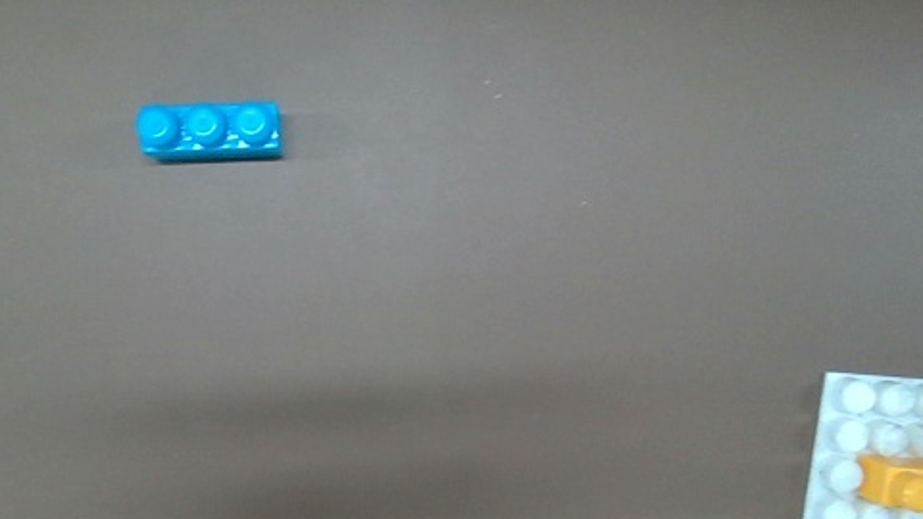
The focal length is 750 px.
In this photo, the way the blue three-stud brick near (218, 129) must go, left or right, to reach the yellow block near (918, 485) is right.
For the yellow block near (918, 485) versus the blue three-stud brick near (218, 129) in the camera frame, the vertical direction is down.
